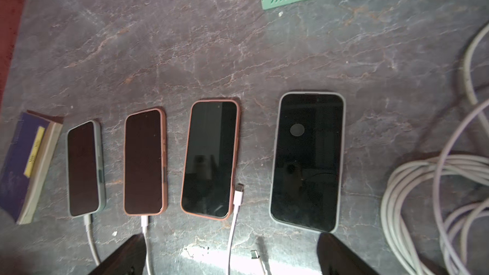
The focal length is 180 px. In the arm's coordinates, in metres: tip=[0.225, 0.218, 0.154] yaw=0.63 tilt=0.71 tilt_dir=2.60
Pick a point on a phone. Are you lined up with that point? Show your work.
Phone: at (311, 114)
Where the gripper would land if lowered vertically: (266, 205)
Error right in the picture: about 0.058 m
Error up in the picture: about 0.104 m
Picture right, in the arm's axes = (cos(yaw), sin(yaw)) = (cos(0.63), sin(0.63)) = (0.808, 0.589)
Picture up, in the arm's axes = (-sin(yaw), cos(yaw)) = (-0.589, 0.808)
Move = error right * picture right + error up * picture up = 0.058 * (0.808, 0.589) + 0.104 * (-0.589, 0.808) = (-0.014, 0.118) m
New position = tip + move = (0.225, 0.218) + (-0.014, 0.118) = (0.211, 0.336) m
Length of the move = sqrt((-0.014)^2 + 0.118^2) = 0.119 m
Lined up (within 0.02 m)? 0.119 >= 0.02, so no
